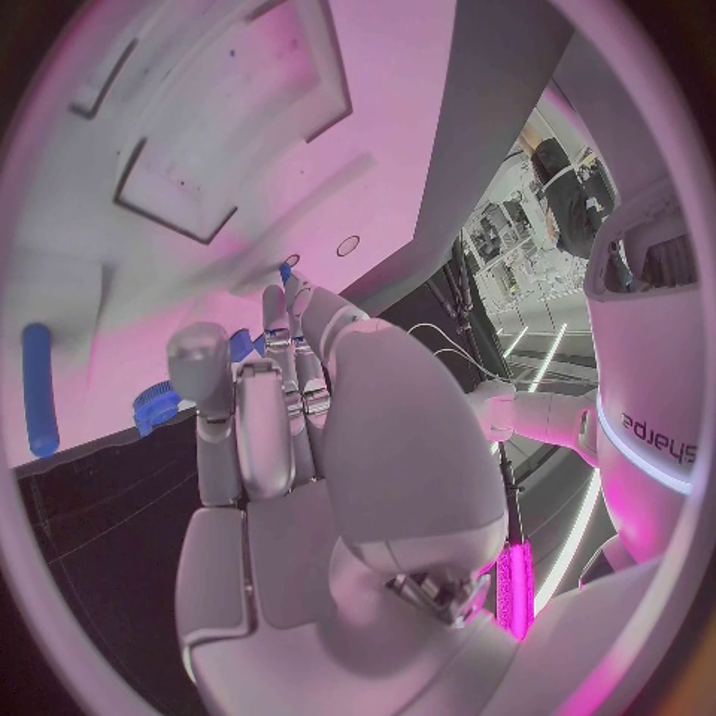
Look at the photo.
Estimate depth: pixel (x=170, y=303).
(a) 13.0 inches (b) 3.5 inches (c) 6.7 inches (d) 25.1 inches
(b) 3.5 inches

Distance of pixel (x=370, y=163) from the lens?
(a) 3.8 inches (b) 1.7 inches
(a) 3.8 inches

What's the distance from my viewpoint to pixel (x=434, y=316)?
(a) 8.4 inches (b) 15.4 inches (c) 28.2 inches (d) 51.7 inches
(c) 28.2 inches

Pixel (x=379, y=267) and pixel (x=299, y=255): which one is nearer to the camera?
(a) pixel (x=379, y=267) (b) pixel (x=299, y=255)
(b) pixel (x=299, y=255)

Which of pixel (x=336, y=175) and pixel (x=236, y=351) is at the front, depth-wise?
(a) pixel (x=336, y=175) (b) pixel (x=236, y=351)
(a) pixel (x=336, y=175)

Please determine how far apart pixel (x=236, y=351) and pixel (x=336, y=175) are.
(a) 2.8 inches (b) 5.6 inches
(b) 5.6 inches

